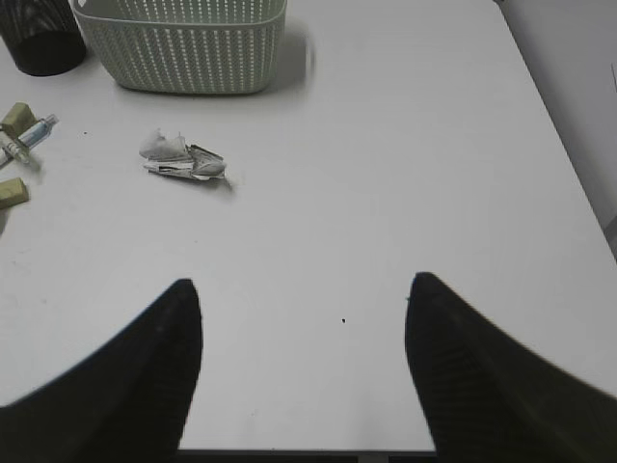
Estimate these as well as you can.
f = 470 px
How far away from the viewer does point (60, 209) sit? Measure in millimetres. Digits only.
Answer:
418
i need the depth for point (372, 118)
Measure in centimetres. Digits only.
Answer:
50.1
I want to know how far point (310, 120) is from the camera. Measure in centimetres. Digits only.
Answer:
49.8
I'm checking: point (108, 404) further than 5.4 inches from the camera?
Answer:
No.
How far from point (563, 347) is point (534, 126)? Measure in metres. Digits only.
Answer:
0.243
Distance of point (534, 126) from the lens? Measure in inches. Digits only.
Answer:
19.6
